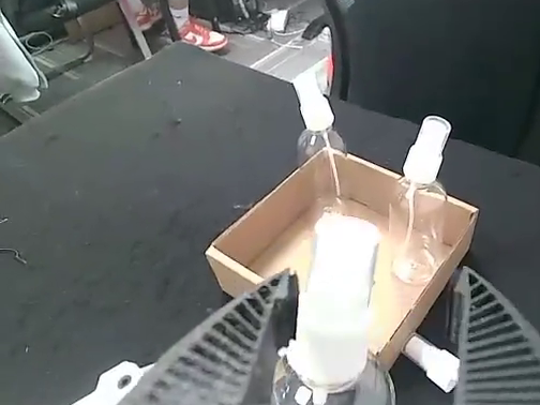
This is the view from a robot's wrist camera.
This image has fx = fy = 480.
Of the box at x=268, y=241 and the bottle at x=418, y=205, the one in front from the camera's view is the bottle.
